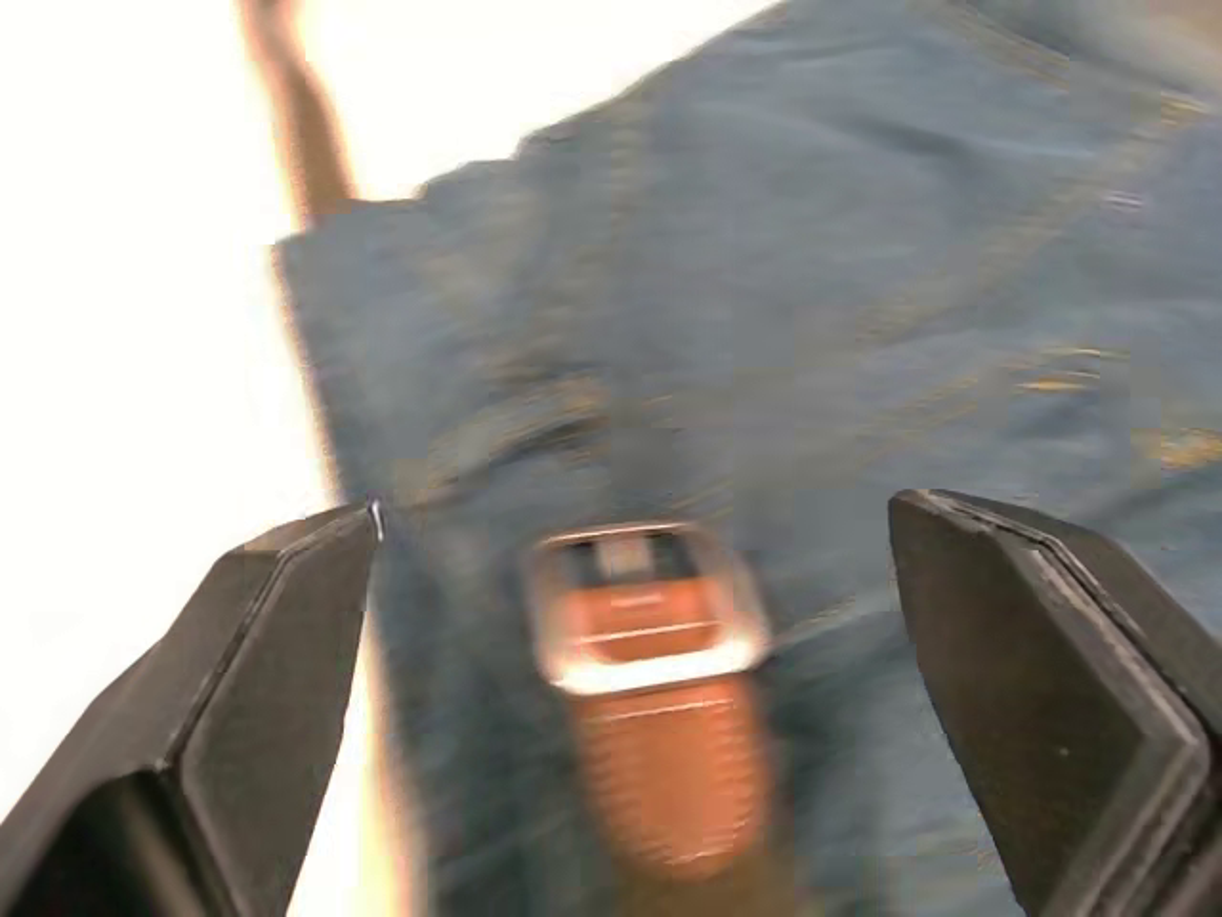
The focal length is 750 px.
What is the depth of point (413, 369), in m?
0.204
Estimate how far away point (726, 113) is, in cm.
25.5
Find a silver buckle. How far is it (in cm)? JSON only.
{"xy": [566, 660], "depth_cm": 14.7}
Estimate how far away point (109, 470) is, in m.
0.234
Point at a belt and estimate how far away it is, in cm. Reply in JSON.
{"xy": [652, 625], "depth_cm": 15.3}
